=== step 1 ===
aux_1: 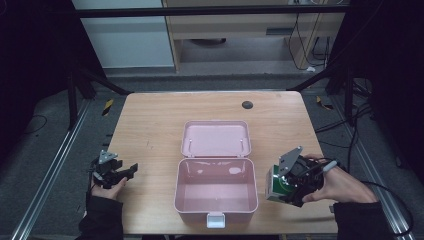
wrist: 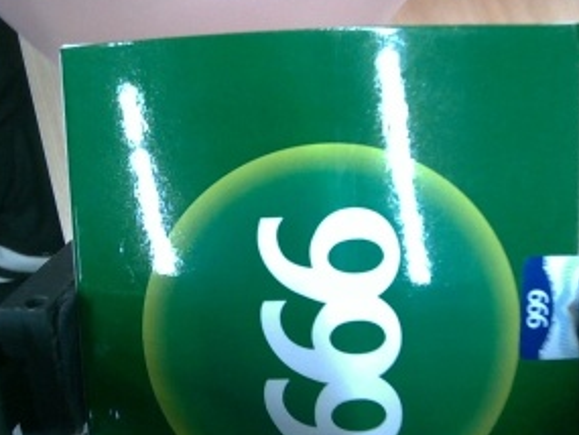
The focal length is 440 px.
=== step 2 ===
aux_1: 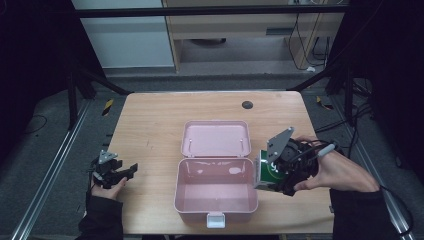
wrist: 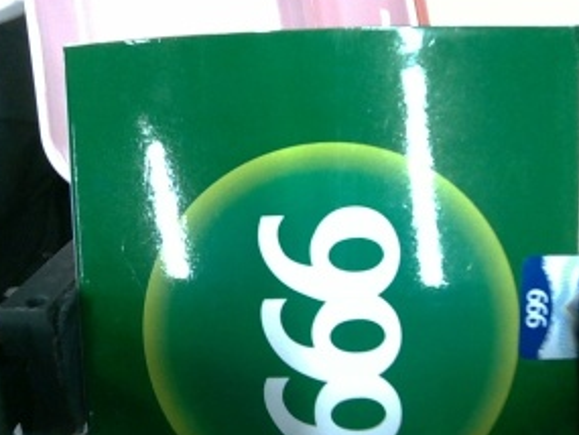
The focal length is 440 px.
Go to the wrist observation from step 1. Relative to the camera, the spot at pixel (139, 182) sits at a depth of 6.5 centimeters.
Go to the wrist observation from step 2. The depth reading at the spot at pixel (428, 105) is 6.5 centimeters.
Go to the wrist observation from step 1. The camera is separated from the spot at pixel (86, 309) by 6.9 centimeters.
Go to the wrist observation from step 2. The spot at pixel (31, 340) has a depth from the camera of 6.4 centimeters.
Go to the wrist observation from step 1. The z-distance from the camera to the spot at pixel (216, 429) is 7.0 centimeters.
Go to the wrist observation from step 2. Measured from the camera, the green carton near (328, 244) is 6.6 centimeters away.
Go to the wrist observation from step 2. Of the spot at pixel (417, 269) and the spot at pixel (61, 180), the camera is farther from the spot at pixel (61, 180).
